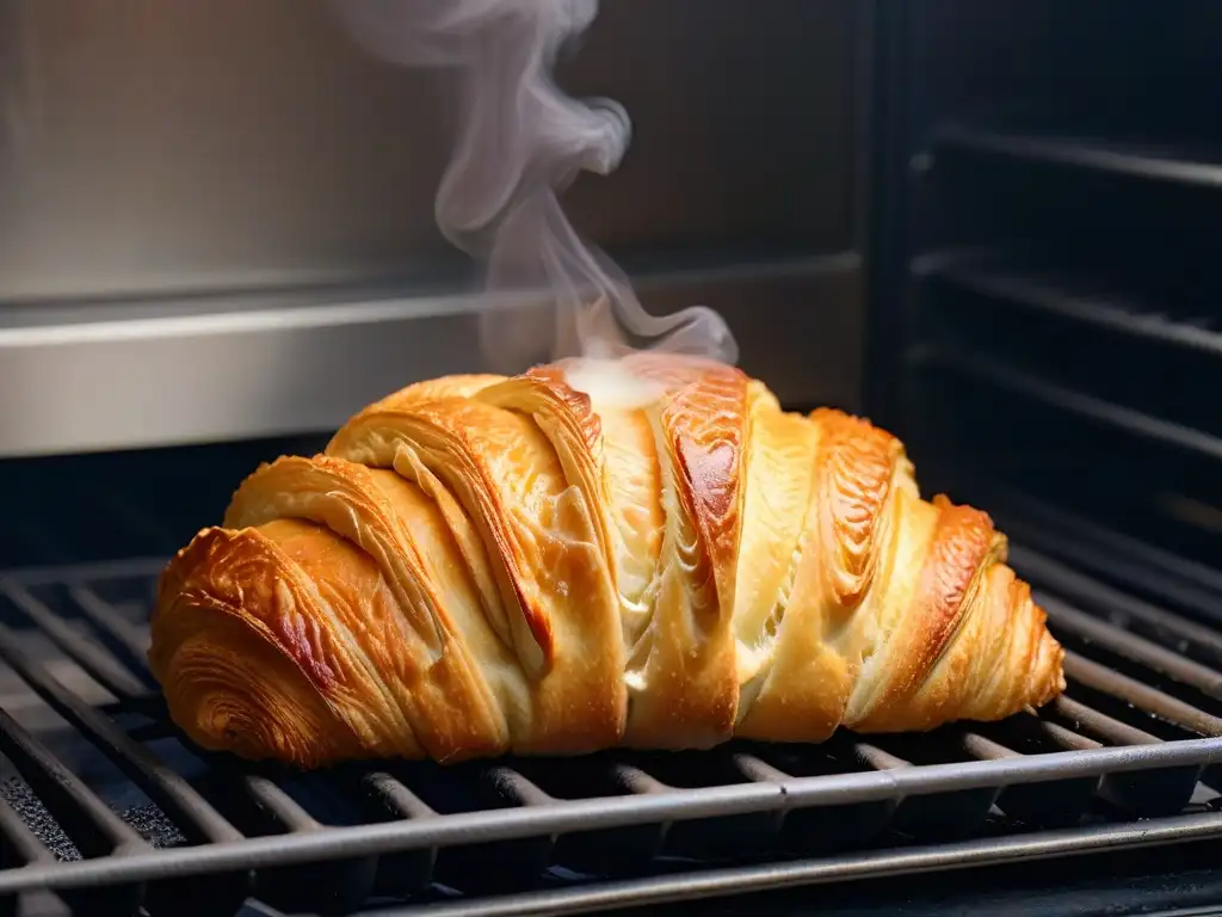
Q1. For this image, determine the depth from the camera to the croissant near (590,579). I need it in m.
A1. 0.454 meters.

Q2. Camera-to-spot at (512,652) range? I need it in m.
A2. 0.459 meters.

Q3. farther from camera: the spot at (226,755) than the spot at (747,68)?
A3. Nope.

